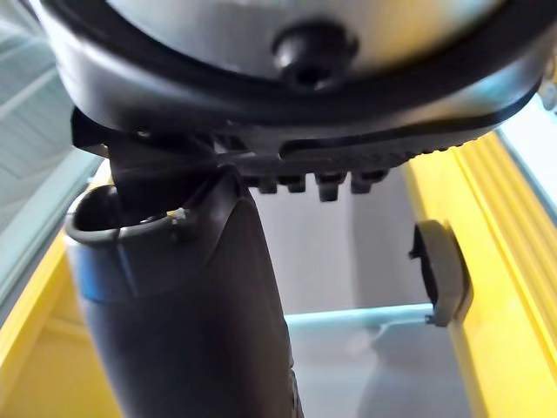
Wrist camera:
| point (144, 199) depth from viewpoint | 0.071 m |
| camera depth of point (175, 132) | 0.063 m |
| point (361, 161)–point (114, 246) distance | 0.066 m |
